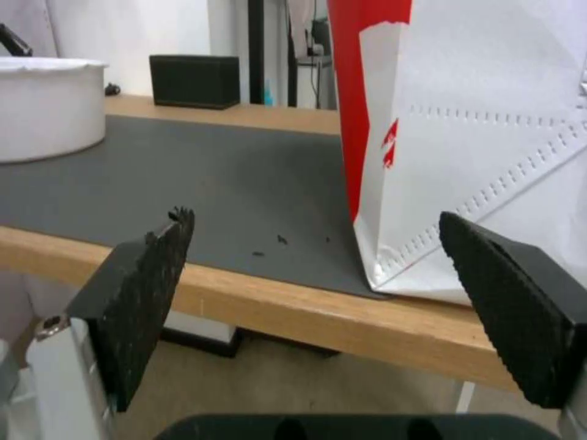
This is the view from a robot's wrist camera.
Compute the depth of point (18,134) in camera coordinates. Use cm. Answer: ~38.3 cm
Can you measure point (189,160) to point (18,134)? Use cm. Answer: ~21.3 cm
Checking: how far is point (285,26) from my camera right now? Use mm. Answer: ~1439 mm
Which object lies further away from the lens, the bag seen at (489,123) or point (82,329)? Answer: the bag seen at (489,123)
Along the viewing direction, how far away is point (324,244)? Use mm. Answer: ~277 mm
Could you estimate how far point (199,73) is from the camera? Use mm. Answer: ~741 mm
